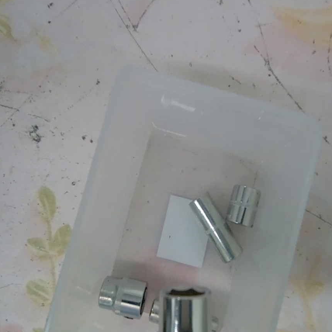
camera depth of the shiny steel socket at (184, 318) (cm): 8.1
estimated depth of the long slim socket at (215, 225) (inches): 7.2
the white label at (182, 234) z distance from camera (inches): 7.8
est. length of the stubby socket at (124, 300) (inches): 1.2
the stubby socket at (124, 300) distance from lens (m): 0.173
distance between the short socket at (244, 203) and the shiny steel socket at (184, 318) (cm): 11.7
